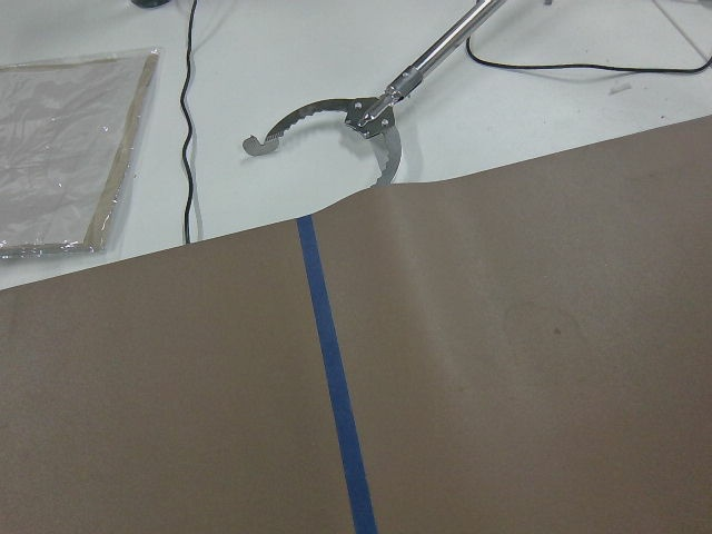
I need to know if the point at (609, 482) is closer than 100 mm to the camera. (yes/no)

No.

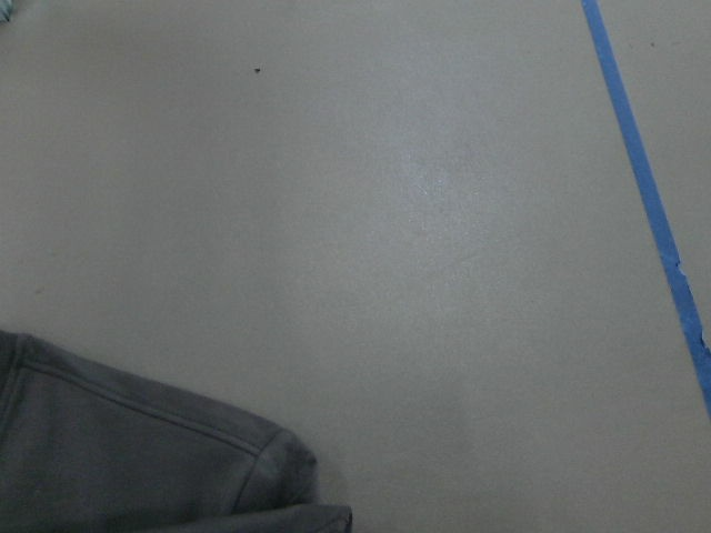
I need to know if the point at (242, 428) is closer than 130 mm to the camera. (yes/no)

No.

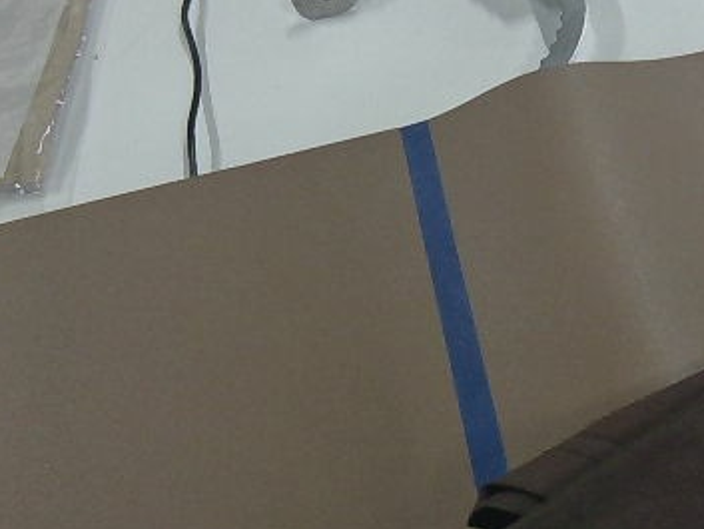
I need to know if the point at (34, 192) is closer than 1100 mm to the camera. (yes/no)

Yes.

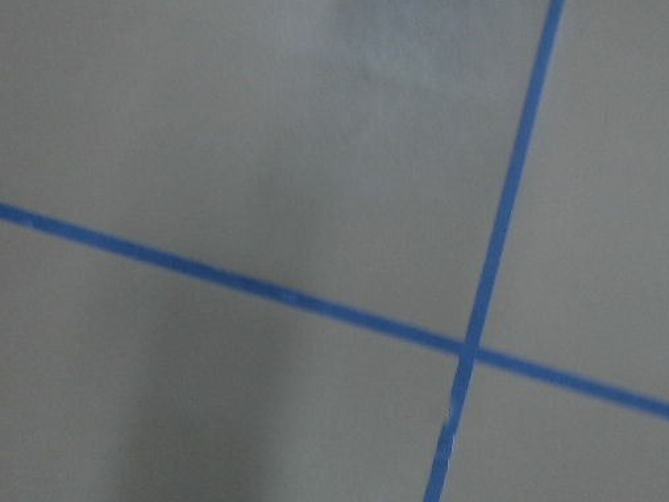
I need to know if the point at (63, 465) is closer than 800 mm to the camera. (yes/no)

Yes.

